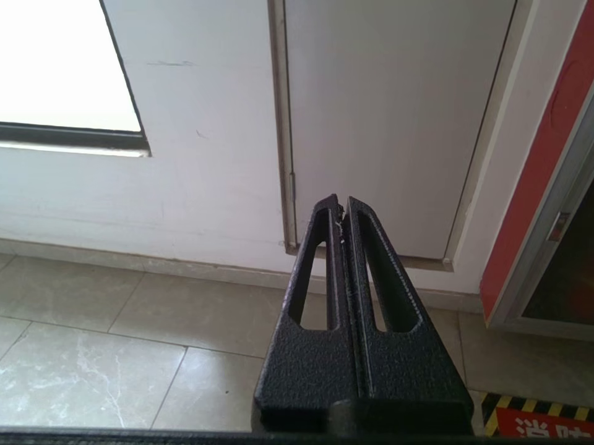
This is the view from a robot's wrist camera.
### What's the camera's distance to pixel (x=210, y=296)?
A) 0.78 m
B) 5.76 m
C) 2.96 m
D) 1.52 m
D) 1.52 m

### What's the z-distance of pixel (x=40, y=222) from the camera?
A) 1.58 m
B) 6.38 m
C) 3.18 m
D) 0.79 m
A) 1.58 m

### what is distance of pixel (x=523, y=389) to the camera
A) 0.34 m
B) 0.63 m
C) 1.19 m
C) 1.19 m

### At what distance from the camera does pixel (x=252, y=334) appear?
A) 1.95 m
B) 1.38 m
B) 1.38 m

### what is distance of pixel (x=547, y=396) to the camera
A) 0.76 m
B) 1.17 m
B) 1.17 m

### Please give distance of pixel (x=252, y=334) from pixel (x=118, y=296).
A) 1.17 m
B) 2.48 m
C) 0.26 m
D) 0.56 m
D) 0.56 m

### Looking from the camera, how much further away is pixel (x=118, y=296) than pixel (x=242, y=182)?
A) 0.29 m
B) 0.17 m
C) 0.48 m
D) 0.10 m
A) 0.29 m

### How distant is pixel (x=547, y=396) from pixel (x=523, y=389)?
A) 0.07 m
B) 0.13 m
A) 0.07 m

